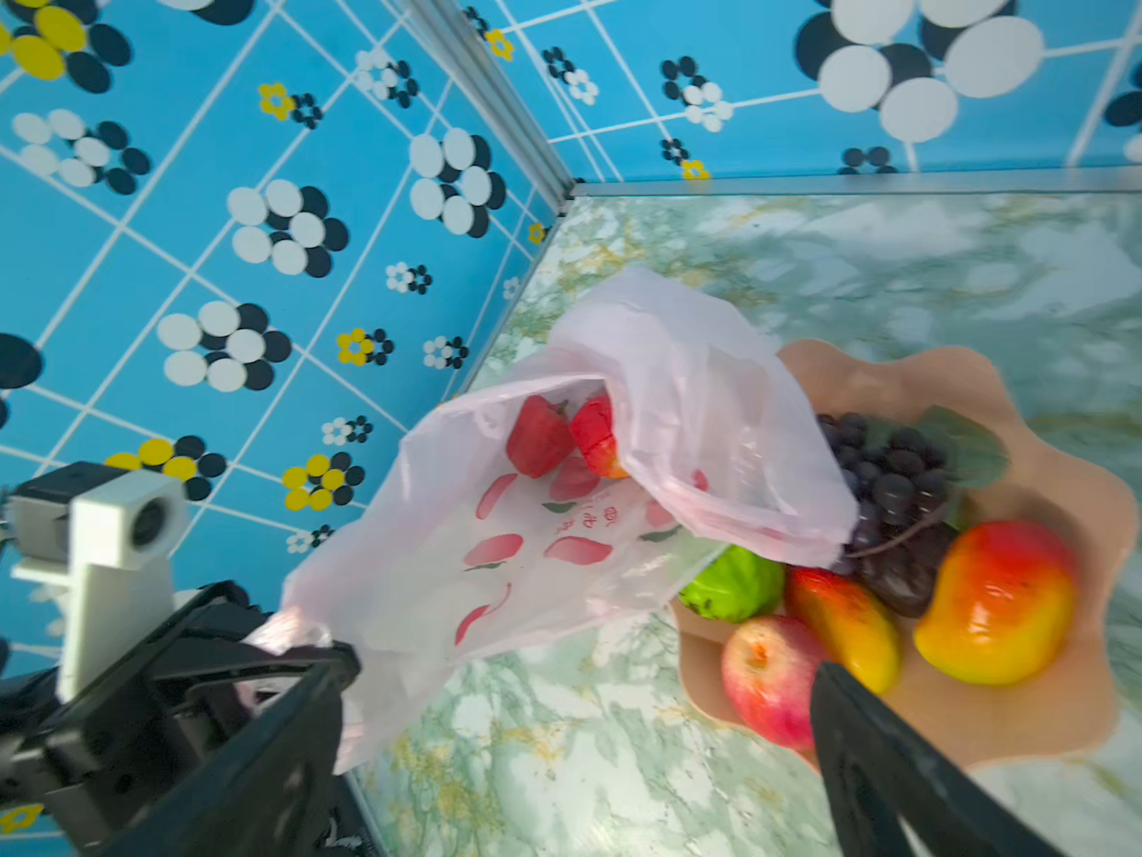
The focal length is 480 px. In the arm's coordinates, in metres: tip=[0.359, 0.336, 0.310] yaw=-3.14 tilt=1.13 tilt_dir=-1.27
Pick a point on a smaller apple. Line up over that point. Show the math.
Smaller apple: at (774, 653)
Going straight down, the gripper lands at: (783, 723)
Error right in the image ≈ 0.003 m
Error up in the image ≈ 0.030 m
Image right, in the arm's axes = (cos(yaw), sin(yaw)) = (cos(-3.14), sin(-3.14)) = (-1.000, -0.002)
Image up, in the arm's axes = (-sin(yaw), cos(yaw)) = (0.002, -1.000)
Move = error right · image right + error up · image up = 0.003 · (-1.000, -0.002) + 0.030 · (0.002, -1.000) = (-0.003, -0.030) m
New position = tip + move = (0.359, 0.336) + (-0.003, -0.030) = (0.356, 0.306) m
Distance to move = √((-0.003)² + (-0.030)²) = 0.030 m
Lined up already (within 0.02 m)? 0.030 ≥ 0.02, so no
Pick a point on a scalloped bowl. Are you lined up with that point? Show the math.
Scalloped bowl: at (1050, 715)
Going straight down, the gripper lands at: (783, 723)
Error right in the image ≈ 0.109 m
Error up in the image ≈ 0.000 m
Image right, in the arm's axes = (cos(yaw), sin(yaw)) = (cos(-3.14), sin(-3.14)) = (-1.000, -0.002)
Image up, in the arm's axes = (-sin(yaw), cos(yaw)) = (0.002, -1.000)
Move = error right · image right + error up · image up = 0.109 · (-1.000, -0.002) + 0.000 · (0.002, -1.000) = (-0.109, 0.000) m
New position = tip + move = (0.359, 0.336) + (-0.109, 0.000) = (0.250, 0.336) m
Distance to move = √((-0.109)² + 0.000²) = 0.109 m
Lined up (within 0.02 m)? 0.109 ≥ 0.02, so no
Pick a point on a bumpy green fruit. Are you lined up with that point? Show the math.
Bumpy green fruit: at (736, 590)
Going straight down, the gripper lands at: (783, 723)
Error right in the image ≈ -0.011 m
Error up in the image ≈ 0.063 m
Image right, in the arm's axes = (cos(yaw), sin(yaw)) = (cos(-3.14), sin(-3.14)) = (-1.000, -0.002)
Image up, in the arm's axes = (-sin(yaw), cos(yaw)) = (0.002, -1.000)
Move = error right · image right + error up · image up = -0.011 · (-1.000, -0.002) + 0.063 · (0.002, -1.000) = (0.011, -0.063) m
New position = tip + move = (0.359, 0.336) + (0.011, -0.063) = (0.370, 0.273) m
Distance to move = √(0.011² + (-0.063)²) = 0.064 m
Lined up (within 0.02 m)? 0.064 ≥ 0.02, so no
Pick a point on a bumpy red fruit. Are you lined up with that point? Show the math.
Bumpy red fruit: at (594, 435)
Going straight down, the gripper lands at: (783, 723)
Error right in the image ≈ -0.114 m
Error up in the image ≈ 0.207 m
Image right, in the arm's axes = (cos(yaw), sin(yaw)) = (cos(-3.14), sin(-3.14)) = (-1.000, -0.002)
Image up, in the arm's axes = (-sin(yaw), cos(yaw)) = (0.002, -1.000)
Move = error right · image right + error up · image up = -0.114 · (-1.000, -0.002) + 0.207 · (0.002, -1.000) = (0.114, -0.207) m
New position = tip + move = (0.359, 0.336) + (0.114, -0.207) = (0.473, 0.129) m
Distance to move = √(0.114² + (-0.207)²) = 0.236 m
Lined up (within 0.02 m)? 0.236 ≥ 0.02, so no
